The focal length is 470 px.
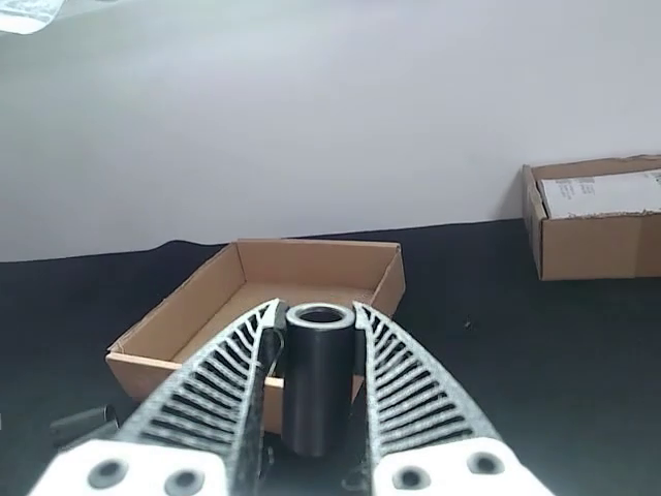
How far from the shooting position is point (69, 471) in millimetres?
73

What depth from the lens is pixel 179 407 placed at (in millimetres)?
90

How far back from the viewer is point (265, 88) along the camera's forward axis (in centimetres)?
43.7

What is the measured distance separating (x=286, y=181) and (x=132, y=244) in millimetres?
217

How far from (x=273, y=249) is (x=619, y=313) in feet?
0.839

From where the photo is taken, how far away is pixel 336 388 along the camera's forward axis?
0.121 metres

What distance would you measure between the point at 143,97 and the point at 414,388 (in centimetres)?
45.7

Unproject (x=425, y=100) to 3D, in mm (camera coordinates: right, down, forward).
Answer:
(86, -123, 413)

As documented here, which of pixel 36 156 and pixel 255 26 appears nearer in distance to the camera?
pixel 255 26

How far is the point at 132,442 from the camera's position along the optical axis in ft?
0.267

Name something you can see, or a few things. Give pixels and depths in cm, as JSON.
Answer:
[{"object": "dark sleeve", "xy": [315, 383], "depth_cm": 12.0}]

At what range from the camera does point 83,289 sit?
0.507m

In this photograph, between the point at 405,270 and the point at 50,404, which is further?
the point at 405,270

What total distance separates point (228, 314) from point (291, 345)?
0.284 meters

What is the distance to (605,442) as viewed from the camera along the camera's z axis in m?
0.225

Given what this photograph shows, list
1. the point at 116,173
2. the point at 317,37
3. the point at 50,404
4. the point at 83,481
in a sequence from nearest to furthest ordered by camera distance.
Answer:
the point at 83,481 < the point at 50,404 < the point at 317,37 < the point at 116,173

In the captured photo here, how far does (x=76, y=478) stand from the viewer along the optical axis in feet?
0.235

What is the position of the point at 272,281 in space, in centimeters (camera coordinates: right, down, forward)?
(-4.8, 3.6, 41.6)
